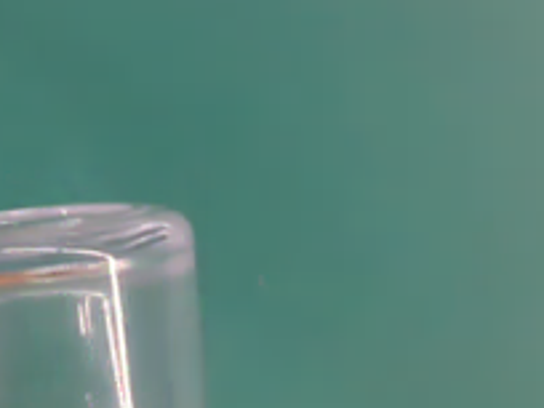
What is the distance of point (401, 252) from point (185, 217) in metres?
0.078

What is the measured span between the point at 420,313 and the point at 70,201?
129 millimetres

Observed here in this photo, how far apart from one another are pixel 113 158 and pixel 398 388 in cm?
12.9

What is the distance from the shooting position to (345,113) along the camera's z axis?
414 mm

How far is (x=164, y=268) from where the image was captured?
15.05 inches

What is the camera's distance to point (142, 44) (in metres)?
0.388

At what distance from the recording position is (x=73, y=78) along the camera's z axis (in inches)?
15.02

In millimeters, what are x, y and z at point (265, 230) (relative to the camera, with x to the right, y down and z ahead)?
(-2, 9, 411)

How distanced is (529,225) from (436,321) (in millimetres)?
47

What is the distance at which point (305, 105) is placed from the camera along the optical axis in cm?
40.9

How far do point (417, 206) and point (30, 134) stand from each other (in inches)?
5.36

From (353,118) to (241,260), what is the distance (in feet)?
0.199

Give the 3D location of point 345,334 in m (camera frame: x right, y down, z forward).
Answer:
(0.024, 0.044, 0.425)

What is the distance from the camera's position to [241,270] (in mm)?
409

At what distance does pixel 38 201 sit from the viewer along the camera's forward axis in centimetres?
38.3

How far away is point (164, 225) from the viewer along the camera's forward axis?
395 mm

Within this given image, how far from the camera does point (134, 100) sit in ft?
1.278

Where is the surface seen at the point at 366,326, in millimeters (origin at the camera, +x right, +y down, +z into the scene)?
(32, 42, 427)
